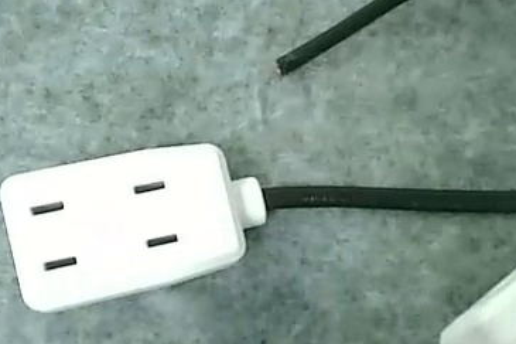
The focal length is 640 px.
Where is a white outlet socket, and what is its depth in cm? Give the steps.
Pixel: (120, 225)
Edge pixels: (11, 248), (260, 193)
Size in the image = √((260 - 11)² + (248 - 193)²) = 255 px
Real size ≈ 5.6 cm
Depth = focal length · real size / size in the image = 640 · 5.6 / 255 = 14.1 cm
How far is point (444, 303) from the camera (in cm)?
15.3
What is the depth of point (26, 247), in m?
0.134
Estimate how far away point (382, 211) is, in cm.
15.6
